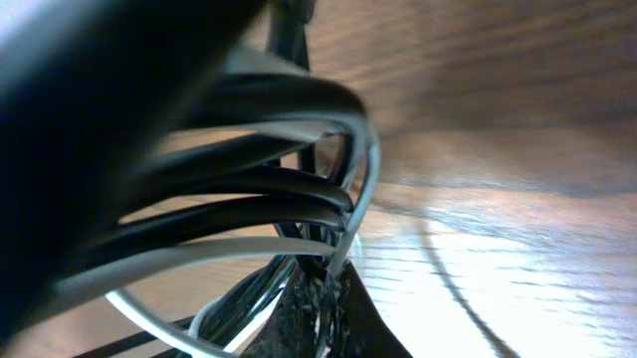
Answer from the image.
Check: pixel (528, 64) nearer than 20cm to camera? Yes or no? yes
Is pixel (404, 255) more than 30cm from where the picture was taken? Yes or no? no
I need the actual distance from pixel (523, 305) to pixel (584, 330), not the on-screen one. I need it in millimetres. 20mm
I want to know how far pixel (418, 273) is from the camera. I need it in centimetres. 15.6cm
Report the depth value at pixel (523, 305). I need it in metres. 0.133m
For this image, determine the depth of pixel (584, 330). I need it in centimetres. 12.2cm
